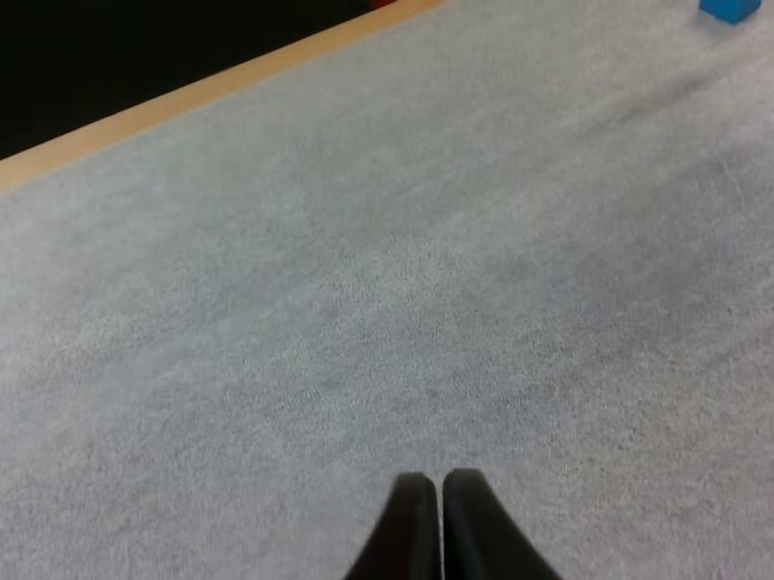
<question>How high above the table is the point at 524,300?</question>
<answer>Around 0.0 inches.</answer>
